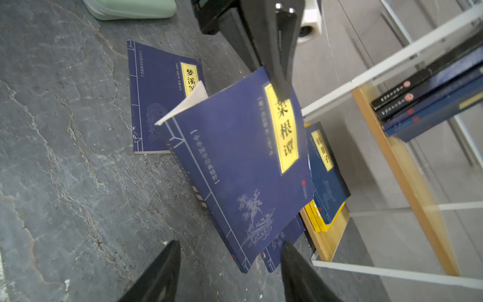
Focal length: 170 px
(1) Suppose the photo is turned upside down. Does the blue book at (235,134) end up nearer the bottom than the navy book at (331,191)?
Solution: yes
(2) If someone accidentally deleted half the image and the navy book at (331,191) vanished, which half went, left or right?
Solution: right
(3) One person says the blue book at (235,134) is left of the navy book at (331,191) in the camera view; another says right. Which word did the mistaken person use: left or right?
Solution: right
